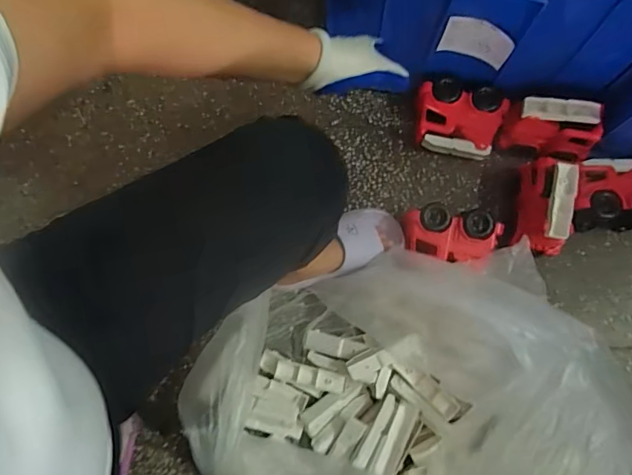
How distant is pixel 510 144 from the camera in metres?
0.792

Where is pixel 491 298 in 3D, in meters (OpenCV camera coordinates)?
(0.245, 0.086, 0.624)

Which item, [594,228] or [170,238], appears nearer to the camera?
[170,238]

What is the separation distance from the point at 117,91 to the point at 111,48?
66.2cm

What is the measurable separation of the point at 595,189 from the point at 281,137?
563mm

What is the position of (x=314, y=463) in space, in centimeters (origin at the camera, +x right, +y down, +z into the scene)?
(-0.3, 32.7, 64.5)

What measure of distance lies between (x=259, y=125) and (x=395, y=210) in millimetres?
422

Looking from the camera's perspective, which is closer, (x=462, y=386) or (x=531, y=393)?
(x=531, y=393)

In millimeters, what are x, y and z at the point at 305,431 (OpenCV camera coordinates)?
(-17, 308, 709)

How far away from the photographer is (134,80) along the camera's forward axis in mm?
874

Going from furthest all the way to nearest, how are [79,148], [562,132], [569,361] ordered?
[79,148]
[562,132]
[569,361]

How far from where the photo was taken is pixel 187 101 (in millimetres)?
871

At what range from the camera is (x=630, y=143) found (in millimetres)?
737

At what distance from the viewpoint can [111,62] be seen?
1.046 ft

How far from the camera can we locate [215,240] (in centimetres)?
47.6

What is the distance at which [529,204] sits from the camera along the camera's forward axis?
2.407 feet

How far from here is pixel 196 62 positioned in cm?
36.2

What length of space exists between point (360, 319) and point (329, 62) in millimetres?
410

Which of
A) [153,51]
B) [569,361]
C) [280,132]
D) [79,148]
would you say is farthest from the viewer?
[79,148]

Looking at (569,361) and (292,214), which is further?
(569,361)

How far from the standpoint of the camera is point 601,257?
2.571 feet

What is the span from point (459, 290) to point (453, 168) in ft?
0.946

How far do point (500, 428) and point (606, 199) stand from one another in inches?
16.00
